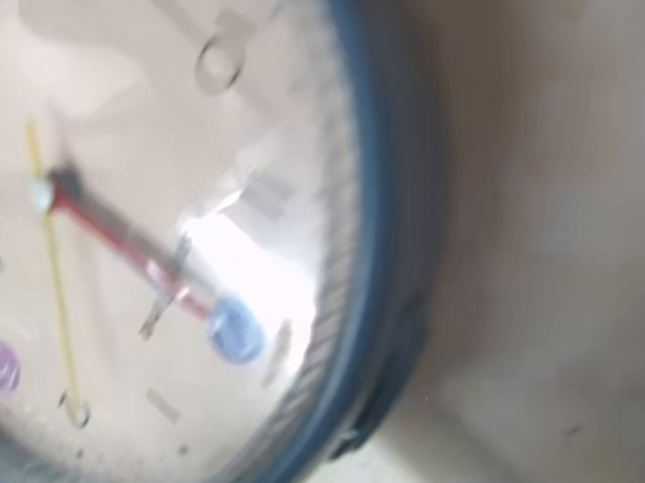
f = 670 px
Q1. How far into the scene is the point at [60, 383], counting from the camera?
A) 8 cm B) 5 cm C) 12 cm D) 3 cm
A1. C

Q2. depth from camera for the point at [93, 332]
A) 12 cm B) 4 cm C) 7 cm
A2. A

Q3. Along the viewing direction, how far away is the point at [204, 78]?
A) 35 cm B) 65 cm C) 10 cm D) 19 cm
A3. C

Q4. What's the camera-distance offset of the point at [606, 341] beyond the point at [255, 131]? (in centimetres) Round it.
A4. 2 cm

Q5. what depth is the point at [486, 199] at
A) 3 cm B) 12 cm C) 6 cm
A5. B

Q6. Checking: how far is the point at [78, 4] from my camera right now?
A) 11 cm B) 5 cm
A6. A

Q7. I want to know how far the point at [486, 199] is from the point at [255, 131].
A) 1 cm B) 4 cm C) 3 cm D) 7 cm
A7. B

